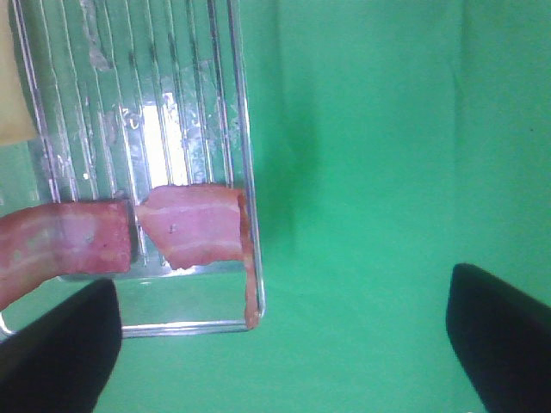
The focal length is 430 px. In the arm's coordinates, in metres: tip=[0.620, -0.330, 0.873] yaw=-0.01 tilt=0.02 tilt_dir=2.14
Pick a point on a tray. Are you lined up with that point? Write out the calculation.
Tray: pixel (139, 88)
Spot straight below the gripper: (273, 170)
Gap right in the image ≈ -0.072 m
Gap up in the image ≈ 0.042 m
Image right, in the arm's axes = (cos(yaw), sin(yaw)) = (cos(-0.01), sin(-0.01)) = (1.000, -0.010)
Image up, in the arm's axes = (-sin(yaw), cos(yaw)) = (0.010, 1.000)
Move = gap right × image right + gap up × image up = -0.072 × (1.000, -0.010) + 0.042 × (0.010, 1.000) = (-0.072, 0.043) m
Goal = tip + move = (0.620, -0.330) + (-0.072, 0.043) = (0.548, -0.287) m
Length of the move = √((-0.072)² + 0.043²) = 0.084 m
Lined up (within 0.02 m)? 0.084 ≥ 0.02, so no
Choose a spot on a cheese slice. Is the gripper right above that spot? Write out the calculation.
Cheese slice: pixel (15, 122)
Spot straight below the gripper: (273, 170)
Gap right in the image ≈ -0.132 m
Gap up in the image ≈ 0.026 m
Image right, in the arm's axes = (cos(yaw), sin(yaw)) = (cos(-0.01), sin(-0.01)) = (1.000, -0.010)
Image up, in the arm's axes = (-sin(yaw), cos(yaw)) = (0.010, 1.000)
Move = gap right × image right + gap up × image up = -0.132 × (1.000, -0.010) + 0.026 × (0.010, 1.000) = (-0.132, 0.027) m
Goal = tip + move = (0.620, -0.330) + (-0.132, 0.027) = (0.488, -0.303) m
Length of the move = √((-0.132)² + 0.027²) = 0.135 m
Lined up (within 0.02 m)? 0.135 ≥ 0.02, so no
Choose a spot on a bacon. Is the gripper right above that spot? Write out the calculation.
Bacon: pixel (50, 240)
Spot straight below the gripper: (273, 170)
Gap right in the image ≈ -0.124 m
Gap up in the image ≈ -0.040 m
Image right, in the arm's axes = (cos(yaw), sin(yaw)) = (cos(-0.01), sin(-0.01)) = (1.000, -0.010)
Image up, in the arm's axes = (-sin(yaw), cos(yaw)) = (0.010, 1.000)
Move = gap right × image right + gap up × image up = -0.124 × (1.000, -0.010) + (-0.040) × (0.010, 1.000) = (-0.124, -0.039) m
Goal = tip + move = (0.620, -0.330) + (-0.124, -0.039) = (0.496, -0.369) m
Length of the move = √((-0.124)² + (-0.039)²) = 0.130 m
Lined up (within 0.02 m)? 0.130 ≥ 0.02, so no
